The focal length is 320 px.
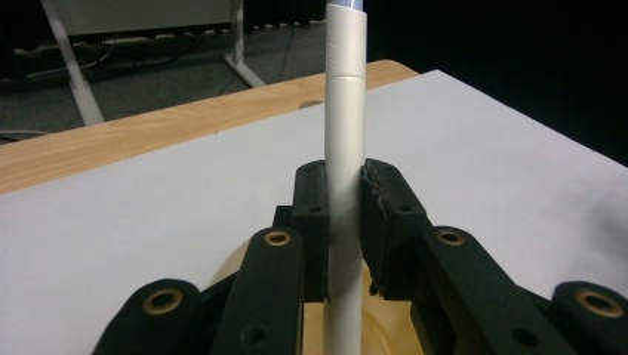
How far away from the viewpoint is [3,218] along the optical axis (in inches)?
8.88

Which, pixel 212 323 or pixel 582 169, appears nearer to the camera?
pixel 212 323

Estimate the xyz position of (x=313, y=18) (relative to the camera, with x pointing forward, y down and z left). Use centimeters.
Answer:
(249.0, -124.5, 0.9)

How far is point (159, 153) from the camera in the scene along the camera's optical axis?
297 millimetres

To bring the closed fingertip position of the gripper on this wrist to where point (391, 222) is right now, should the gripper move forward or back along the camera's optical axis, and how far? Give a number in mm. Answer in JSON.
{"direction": "back", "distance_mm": 37}

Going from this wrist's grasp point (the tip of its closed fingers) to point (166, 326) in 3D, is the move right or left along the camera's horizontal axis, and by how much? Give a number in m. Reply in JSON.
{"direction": "left", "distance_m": 0.034}

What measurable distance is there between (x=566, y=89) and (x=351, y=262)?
0.888 meters

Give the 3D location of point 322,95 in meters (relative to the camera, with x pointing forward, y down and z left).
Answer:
(0.462, -0.119, -0.011)

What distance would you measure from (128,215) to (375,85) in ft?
1.314

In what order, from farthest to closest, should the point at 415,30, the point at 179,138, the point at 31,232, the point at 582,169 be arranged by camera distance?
1. the point at 415,30
2. the point at 582,169
3. the point at 179,138
4. the point at 31,232

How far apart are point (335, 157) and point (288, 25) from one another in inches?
100.65

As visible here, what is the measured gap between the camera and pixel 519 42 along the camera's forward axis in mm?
807

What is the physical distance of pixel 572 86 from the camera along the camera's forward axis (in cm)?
72.9

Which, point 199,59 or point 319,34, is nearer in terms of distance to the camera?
point 199,59

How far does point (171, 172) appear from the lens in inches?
11.08

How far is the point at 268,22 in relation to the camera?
2266mm

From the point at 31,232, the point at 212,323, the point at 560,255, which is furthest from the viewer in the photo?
the point at 560,255

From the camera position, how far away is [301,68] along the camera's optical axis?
75.52 inches

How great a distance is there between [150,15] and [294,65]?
802 millimetres

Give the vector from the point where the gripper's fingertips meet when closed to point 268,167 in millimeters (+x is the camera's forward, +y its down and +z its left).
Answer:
(190, -18, 53)

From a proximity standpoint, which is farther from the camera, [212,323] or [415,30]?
[415,30]

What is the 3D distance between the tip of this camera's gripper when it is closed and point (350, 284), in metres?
0.029

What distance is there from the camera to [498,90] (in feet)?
2.880

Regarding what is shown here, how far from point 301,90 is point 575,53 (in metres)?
0.666

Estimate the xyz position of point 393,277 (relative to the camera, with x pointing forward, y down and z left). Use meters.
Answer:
(0.080, 0.024, -0.020)

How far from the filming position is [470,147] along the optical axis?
1.251ft

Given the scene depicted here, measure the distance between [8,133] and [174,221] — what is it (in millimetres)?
1398
